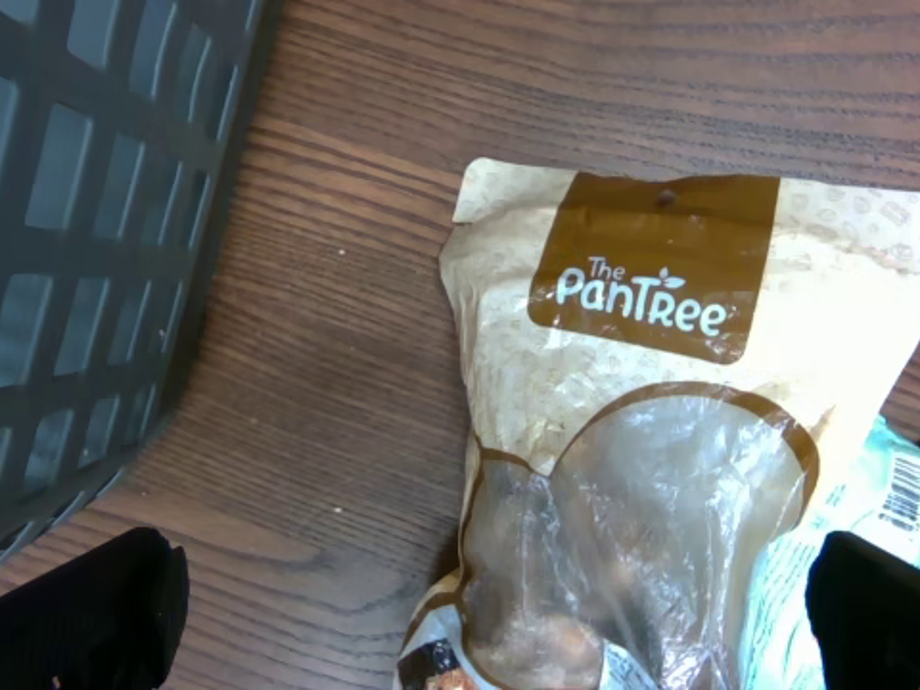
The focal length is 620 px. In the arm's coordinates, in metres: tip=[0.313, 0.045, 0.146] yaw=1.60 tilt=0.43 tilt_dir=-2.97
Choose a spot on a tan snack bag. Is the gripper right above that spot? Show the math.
Tan snack bag: pixel (689, 309)
Going straight down, the gripper lands at: (495, 438)
Gap right in the picture ~ 0.060 m
Gap up in the picture ~ 0.043 m
Picture right, in the arm's axes = (cos(yaw), sin(yaw)) = (cos(1.60), sin(1.60)) = (-0.029, 1.000)
Picture up, in the arm's axes = (-sin(yaw), cos(yaw)) = (-1.000, -0.029)
Move = gap right * picture right + gap up * picture up = 0.060 * (-0.029, 1.000) + 0.043 * (-1.000, -0.029) = (-0.045, 0.059) m
New position = tip + move = (0.313, 0.045) + (-0.045, 0.059) = (0.268, 0.104) m
Length of the move = sqrt((-0.045)**2 + 0.059**2) = 0.074 m
Lined up (within 0.02 m)? 0.074 >= 0.02, so no
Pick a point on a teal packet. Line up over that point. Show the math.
Teal packet: pixel (892, 501)
Going straight down, the gripper lands at: (495, 438)
Gap right in the picture ~ 0.138 m
Gap up in the picture ~ -0.023 m
Picture right, in the arm's axes = (cos(yaw), sin(yaw)) = (cos(1.60), sin(1.60)) = (-0.029, 1.000)
Picture up, in the arm's axes = (-sin(yaw), cos(yaw)) = (-1.000, -0.029)
Move = gap right * picture right + gap up * picture up = 0.138 * (-0.029, 1.000) + (-0.023) * (-1.000, -0.029) = (0.019, 0.139) m
New position = tip + move = (0.313, 0.045) + (0.019, 0.139) = (0.332, 0.184) m
Length of the move = sqrt(0.019**2 + 0.139**2) = 0.140 m
Lined up before the move (within 0.02 m)? 0.140 >= 0.02, so no
